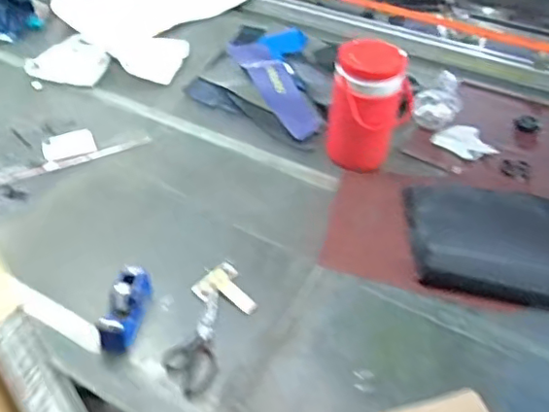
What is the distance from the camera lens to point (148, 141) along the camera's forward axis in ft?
4.230

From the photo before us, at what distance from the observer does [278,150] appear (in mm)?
1315

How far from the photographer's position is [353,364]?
0.896m

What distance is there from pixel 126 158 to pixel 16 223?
0.271 meters

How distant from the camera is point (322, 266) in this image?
1.032m

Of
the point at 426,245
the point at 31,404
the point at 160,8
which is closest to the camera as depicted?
the point at 31,404

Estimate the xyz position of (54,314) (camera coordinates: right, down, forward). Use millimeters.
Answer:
(-360, 176, 926)

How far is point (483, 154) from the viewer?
1.265m

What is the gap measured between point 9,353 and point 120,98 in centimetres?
101.6

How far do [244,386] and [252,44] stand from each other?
1.111 m

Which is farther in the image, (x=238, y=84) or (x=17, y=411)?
(x=238, y=84)

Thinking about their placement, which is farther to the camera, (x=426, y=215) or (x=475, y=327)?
(x=426, y=215)

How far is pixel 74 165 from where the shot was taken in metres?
1.216

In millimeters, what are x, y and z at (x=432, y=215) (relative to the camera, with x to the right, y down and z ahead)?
(302, 16, 1115)

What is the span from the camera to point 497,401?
2.833ft

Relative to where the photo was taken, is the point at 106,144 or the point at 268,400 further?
the point at 106,144

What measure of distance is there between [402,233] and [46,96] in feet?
3.159

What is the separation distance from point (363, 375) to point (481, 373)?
17.5cm

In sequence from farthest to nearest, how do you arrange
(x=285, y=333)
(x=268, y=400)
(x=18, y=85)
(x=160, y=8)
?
(x=160, y=8) > (x=18, y=85) > (x=285, y=333) > (x=268, y=400)

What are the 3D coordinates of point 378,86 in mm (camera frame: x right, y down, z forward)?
(205, -237, 1131)

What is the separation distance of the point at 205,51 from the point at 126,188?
1.997 feet

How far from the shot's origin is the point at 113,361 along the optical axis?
0.881 meters

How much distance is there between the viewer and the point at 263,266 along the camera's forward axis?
1036 millimetres
